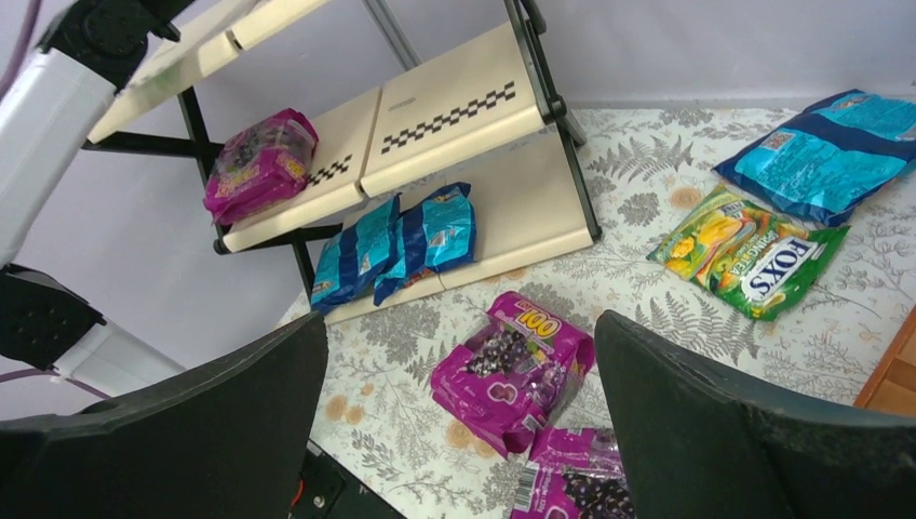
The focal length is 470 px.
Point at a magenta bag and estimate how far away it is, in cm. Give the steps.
Position in the image: (507, 378)
Endpoints: (467, 425), (560, 318)
Span in the image = sqrt((560 - 467)**2 + (425 - 318)**2) = 142 px
True span ~ 15.8 cm
Depth = focal length * true span / span in the image = 470 * 15.8 / 142 = 52.3 cm
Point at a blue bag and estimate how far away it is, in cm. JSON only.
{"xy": [840, 148], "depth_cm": 51.7}
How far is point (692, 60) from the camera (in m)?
0.693
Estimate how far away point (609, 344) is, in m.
0.134
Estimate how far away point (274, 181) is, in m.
0.602
